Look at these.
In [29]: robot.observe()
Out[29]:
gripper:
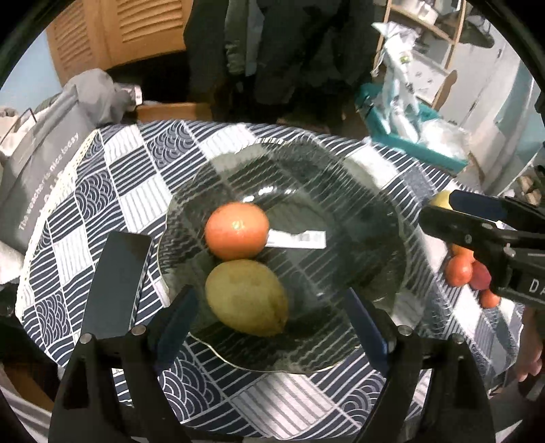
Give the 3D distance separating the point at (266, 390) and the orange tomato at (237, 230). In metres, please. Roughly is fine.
Estimated: 0.15 m.
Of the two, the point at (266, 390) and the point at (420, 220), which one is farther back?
The point at (266, 390) sits farther back.
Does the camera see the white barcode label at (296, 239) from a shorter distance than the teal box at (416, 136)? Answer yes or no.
yes
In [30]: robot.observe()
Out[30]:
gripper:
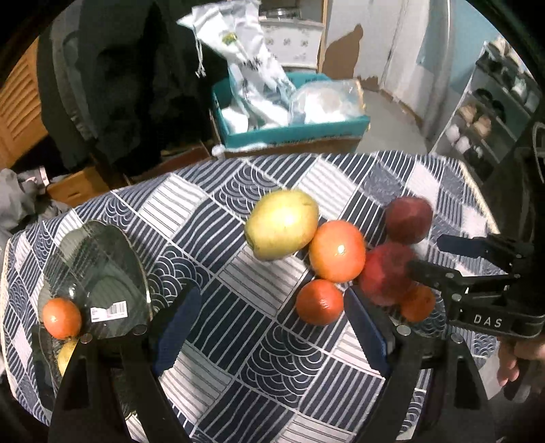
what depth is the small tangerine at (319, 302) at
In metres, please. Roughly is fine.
Its depth is about 0.18 m.
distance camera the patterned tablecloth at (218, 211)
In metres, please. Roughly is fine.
Maybe 0.25 m.
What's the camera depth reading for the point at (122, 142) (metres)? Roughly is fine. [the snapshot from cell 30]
Approximately 0.36 m.
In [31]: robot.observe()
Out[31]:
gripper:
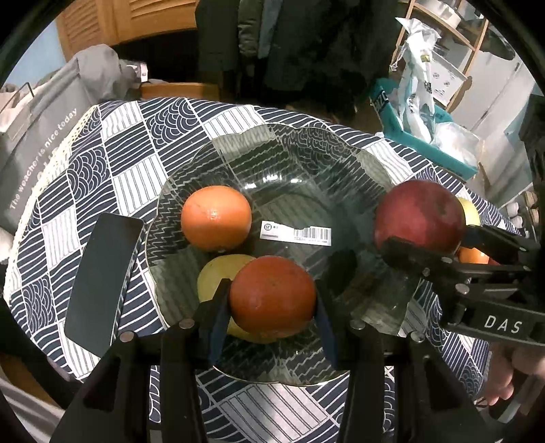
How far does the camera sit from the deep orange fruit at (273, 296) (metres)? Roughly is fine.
That's 0.09 m.
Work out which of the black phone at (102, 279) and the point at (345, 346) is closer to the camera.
The closer one is the point at (345, 346).
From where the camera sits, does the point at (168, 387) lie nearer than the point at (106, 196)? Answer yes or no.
yes
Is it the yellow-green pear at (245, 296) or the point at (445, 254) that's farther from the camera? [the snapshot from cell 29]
The point at (445, 254), I'd say.
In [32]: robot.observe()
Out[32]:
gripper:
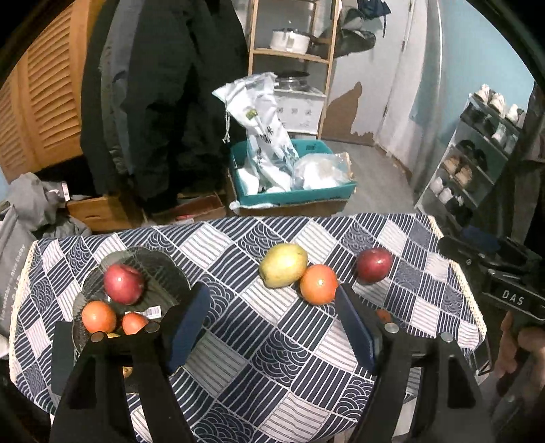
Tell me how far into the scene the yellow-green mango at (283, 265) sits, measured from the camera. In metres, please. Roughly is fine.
Somewhere near 0.31 m.
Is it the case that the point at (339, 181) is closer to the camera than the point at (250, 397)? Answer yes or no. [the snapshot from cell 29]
no
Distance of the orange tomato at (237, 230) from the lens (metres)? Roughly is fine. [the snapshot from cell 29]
0.17 m or so.
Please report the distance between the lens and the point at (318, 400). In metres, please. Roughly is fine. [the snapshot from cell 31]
Looks like 0.14 m.
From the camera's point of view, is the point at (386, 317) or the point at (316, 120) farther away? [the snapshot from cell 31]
It would be the point at (316, 120).
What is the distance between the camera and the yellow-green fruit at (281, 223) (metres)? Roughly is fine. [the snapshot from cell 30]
Somewhere near 0.19 m.
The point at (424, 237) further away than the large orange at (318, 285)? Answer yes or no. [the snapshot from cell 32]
yes
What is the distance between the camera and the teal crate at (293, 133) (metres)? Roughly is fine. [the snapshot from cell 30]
Its depth is about 0.39 m.
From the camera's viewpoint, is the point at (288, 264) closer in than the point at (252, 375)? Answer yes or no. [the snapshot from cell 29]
no
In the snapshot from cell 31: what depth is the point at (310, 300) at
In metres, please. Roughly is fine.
It's 0.10 m away.
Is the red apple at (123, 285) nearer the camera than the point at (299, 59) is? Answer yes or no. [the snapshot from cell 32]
yes
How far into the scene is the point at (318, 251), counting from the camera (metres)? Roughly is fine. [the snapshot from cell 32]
Depth: 0.41 m.
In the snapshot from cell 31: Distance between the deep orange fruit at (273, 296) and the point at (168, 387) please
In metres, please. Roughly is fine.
0.06 m or so.
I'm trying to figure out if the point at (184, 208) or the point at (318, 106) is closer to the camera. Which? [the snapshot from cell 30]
I'd say the point at (184, 208).
